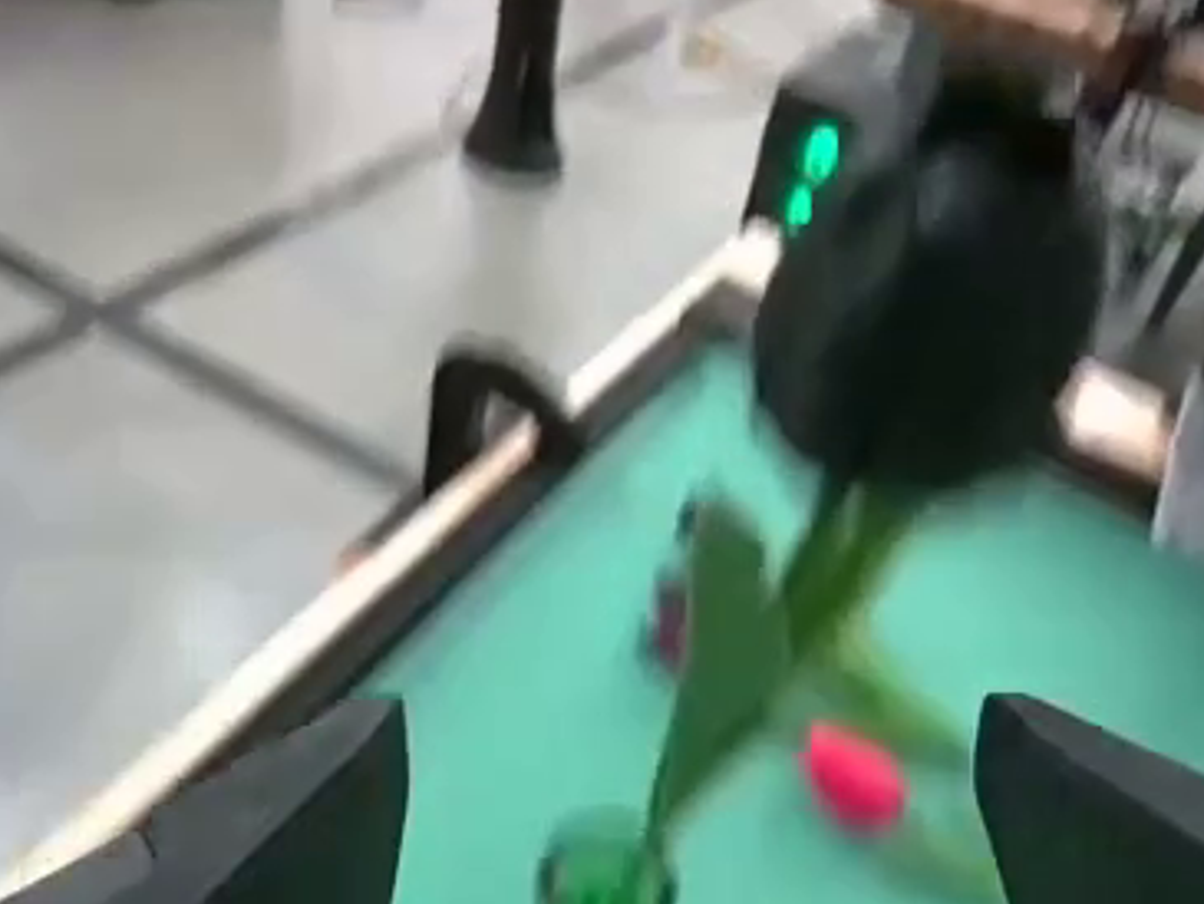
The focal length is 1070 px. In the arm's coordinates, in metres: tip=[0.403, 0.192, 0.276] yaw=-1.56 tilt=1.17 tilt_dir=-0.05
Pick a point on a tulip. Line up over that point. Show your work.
Tulip: pixel (931, 291)
Spot straight below the gripper: below the picture
Offset right in the picture: about 0.013 m
Offset up in the picture: about 0.019 m
Picture right, in the arm's axes = (cos(yaw), sin(yaw)) = (cos(-1.56), sin(-1.56)) = (0.011, -1.000)
Picture up, in the arm's axes = (-sin(yaw), cos(yaw)) = (1.000, 0.011)
Move = offset right * picture right + offset up * picture up = 0.013 * (0.011, -1.000) + 0.019 * (1.000, 0.011) = (0.019, -0.013) m
Target = tip + move = (0.403, 0.192) + (0.019, -0.013) = (0.422, 0.179) m
Length of the move = sqrt(0.019^2 + (-0.013)^2) = 0.023 m
Lined up to begin with (within 0.02 m)? 0.023 >= 0.02, so no
